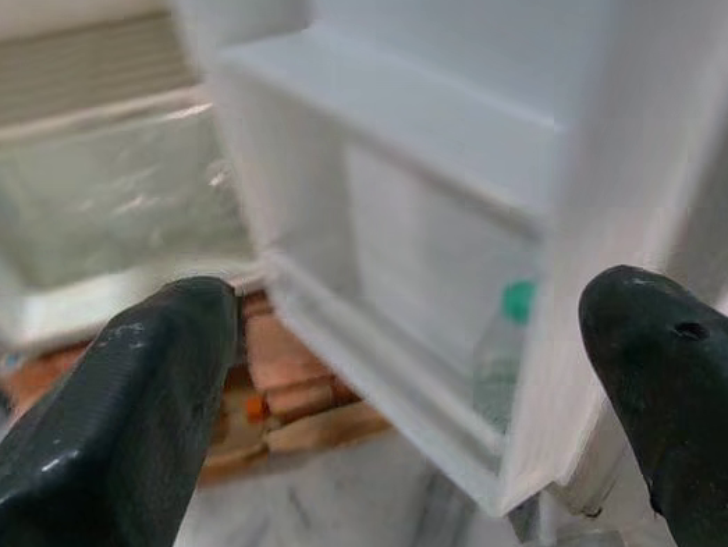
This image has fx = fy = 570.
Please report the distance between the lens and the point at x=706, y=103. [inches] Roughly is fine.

8 inches

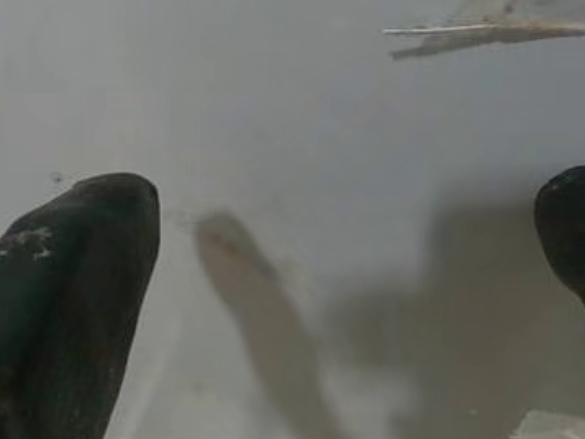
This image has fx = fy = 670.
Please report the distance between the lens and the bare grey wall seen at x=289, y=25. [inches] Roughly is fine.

4 inches

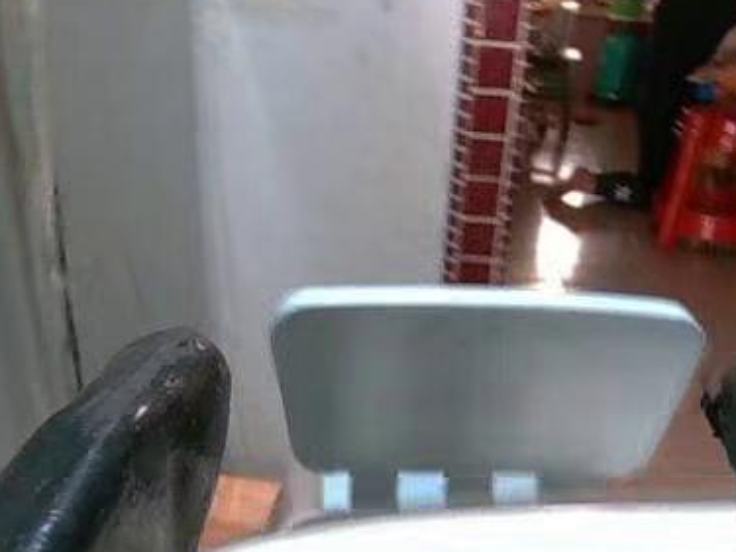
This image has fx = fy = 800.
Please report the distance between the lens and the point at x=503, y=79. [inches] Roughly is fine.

37 inches

